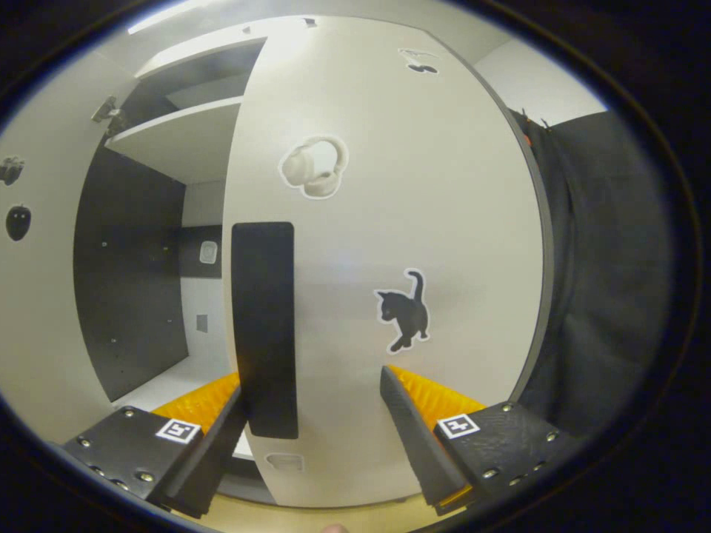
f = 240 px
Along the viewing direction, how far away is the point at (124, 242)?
I'd estimate 0.218 metres.

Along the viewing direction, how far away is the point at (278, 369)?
I'd estimate 0.108 metres.

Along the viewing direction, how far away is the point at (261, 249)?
I'd estimate 0.104 metres.

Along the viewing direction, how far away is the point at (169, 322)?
I'd estimate 0.331 metres.

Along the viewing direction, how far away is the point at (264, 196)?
I'd estimate 0.131 metres.

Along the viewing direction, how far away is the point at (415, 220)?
I'd estimate 0.144 metres.

